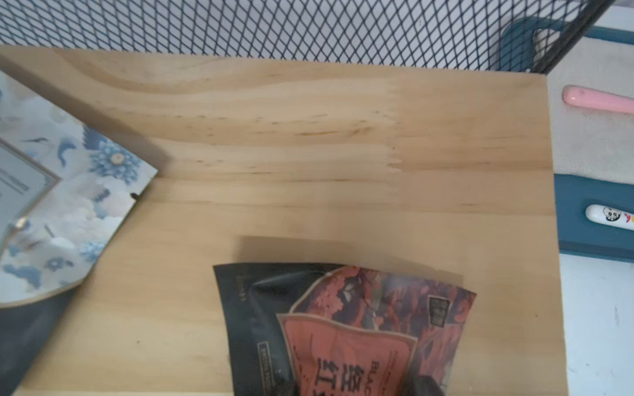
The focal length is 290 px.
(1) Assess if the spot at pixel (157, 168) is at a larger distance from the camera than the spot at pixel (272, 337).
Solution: yes
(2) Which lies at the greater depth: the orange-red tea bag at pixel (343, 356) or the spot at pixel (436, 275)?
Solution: the spot at pixel (436, 275)
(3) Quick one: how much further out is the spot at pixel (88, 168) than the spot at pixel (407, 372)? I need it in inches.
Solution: 1.0 inches
